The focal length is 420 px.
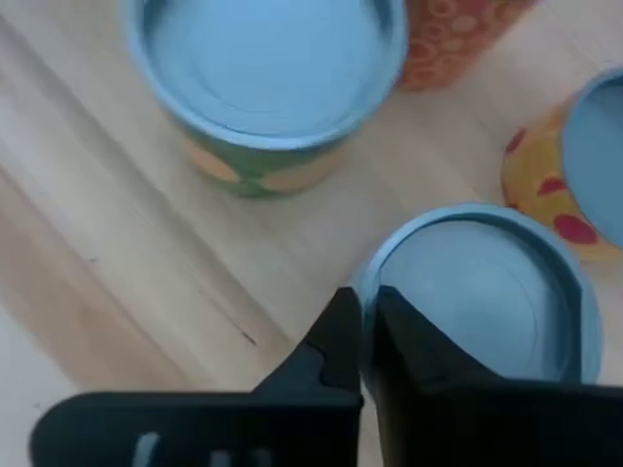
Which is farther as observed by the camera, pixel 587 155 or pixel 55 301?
pixel 55 301

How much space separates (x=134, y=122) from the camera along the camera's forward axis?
0.195 meters

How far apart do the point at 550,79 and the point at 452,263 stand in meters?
0.170

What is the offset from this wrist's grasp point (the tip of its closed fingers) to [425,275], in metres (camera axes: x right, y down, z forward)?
(0.019, -0.008, 0.005)

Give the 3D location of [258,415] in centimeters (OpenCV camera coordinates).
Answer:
(-0.4, 1.5, 3.4)

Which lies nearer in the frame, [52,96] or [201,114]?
[201,114]

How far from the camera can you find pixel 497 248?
118mm

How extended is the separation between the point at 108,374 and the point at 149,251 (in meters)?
0.055

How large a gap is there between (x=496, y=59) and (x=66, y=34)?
21.4cm

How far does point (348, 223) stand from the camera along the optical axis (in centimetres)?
20.1

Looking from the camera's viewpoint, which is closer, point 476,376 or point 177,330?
point 476,376

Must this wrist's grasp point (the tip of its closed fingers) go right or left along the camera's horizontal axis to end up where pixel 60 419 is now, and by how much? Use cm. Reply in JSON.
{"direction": "left", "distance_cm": 3.2}

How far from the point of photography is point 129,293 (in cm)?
18.4

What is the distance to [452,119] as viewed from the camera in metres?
0.215

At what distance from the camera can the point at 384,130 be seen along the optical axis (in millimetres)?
210

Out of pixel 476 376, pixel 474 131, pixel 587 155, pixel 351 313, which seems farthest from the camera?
pixel 474 131

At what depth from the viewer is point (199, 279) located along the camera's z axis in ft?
0.620

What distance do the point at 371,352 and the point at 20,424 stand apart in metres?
0.166

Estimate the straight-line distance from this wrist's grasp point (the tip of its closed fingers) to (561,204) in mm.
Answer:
93

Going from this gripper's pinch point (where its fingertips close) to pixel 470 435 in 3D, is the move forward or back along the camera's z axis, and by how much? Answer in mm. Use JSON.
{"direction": "back", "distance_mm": 66}

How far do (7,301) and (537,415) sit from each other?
0.676 feet

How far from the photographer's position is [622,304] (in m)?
0.210

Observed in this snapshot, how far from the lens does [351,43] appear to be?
0.364ft

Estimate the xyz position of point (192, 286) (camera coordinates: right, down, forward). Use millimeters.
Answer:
(-53, 23, 188)

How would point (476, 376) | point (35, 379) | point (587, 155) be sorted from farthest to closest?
point (35, 379)
point (587, 155)
point (476, 376)

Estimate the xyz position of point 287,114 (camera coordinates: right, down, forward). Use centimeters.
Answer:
(-0.6, -3.0, 10.6)

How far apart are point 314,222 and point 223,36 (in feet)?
0.341
